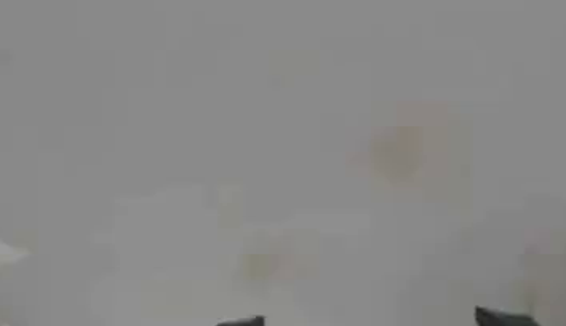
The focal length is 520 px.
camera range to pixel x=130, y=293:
28.0 inches
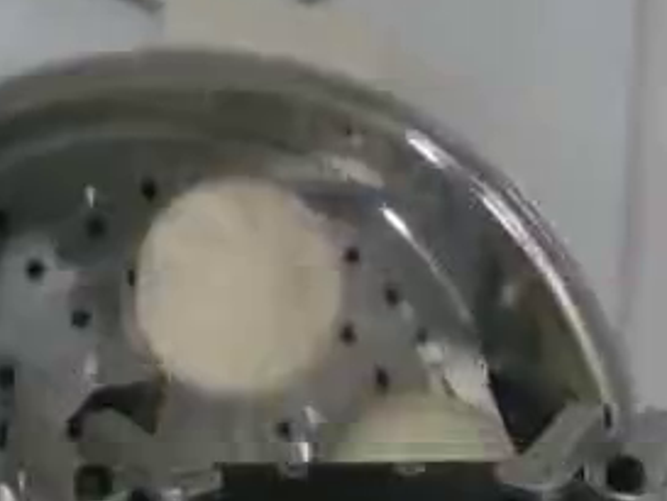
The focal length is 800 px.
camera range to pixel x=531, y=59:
22.0 inches
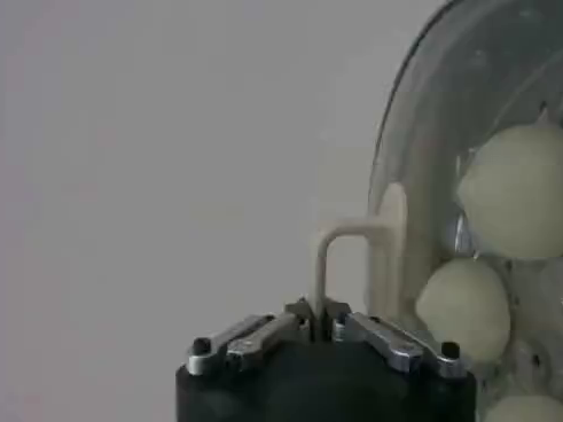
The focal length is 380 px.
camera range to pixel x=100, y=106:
19.0 inches
